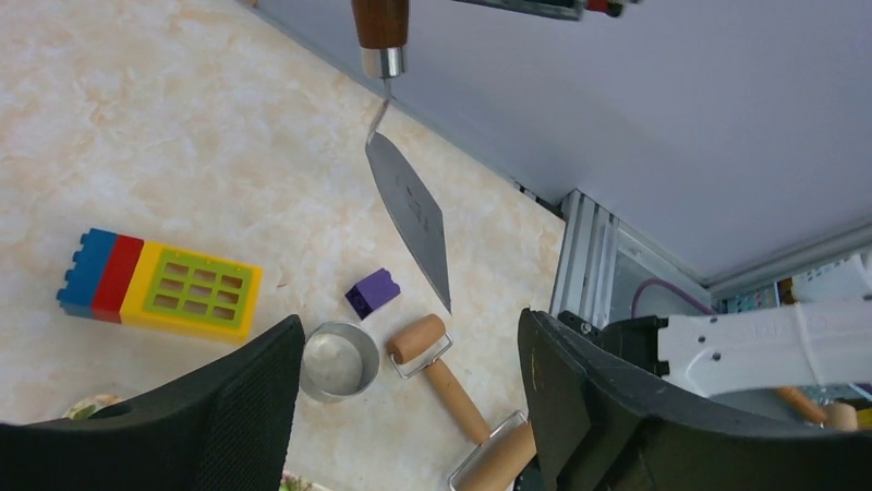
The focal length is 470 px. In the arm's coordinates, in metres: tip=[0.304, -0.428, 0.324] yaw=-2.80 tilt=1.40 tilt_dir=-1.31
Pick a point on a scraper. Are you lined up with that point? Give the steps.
Scraper: at (385, 33)
Spot straight below the gripper: (266, 447)
Offset right in the image ~ -0.023 m (measured in the arm's xy plane; from this camera angle, the point appears right of the landing spot)
Offset up in the image ~ 0.103 m
Image right, in the arm's axes = (cos(yaw), sin(yaw)) = (cos(-2.80), sin(-2.80)) = (-0.942, -0.335)
Image up, in the arm's axes = (-sin(yaw), cos(yaw)) = (0.335, -0.942)
Move = offset right * image right + offset up * image up = -0.023 * (-0.942, -0.335) + 0.103 * (0.335, -0.942) = (0.056, -0.089) m
Goal = tip + move = (0.304, -0.428) + (0.056, -0.089) = (0.360, -0.517) m
Distance to move = sqrt(0.056**2 + (-0.089)**2) = 0.105 m
Lined up (within 0.02 m)? 0.105 >= 0.02, so no
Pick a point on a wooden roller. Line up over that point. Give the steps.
Wooden roller: at (504, 463)
Spot straight below the gripper: (266, 447)
Offset right in the image ~ 0.221 m
Offset up in the image ~ -0.004 m
Image right, in the arm's axes = (cos(yaw), sin(yaw)) = (cos(-2.80), sin(-2.80)) = (-0.942, -0.335)
Image up, in the arm's axes = (-sin(yaw), cos(yaw)) = (0.335, -0.942)
Move = offset right * image right + offset up * image up = 0.221 * (-0.942, -0.335) + (-0.004) * (0.335, -0.942) = (-0.210, -0.070) m
Goal = tip + move = (0.304, -0.428) + (-0.210, -0.070) = (0.094, -0.498) m
Distance to move = sqrt((-0.210)**2 + (-0.070)**2) = 0.221 m
Lined up already (within 0.02 m)? 0.221 >= 0.02, so no
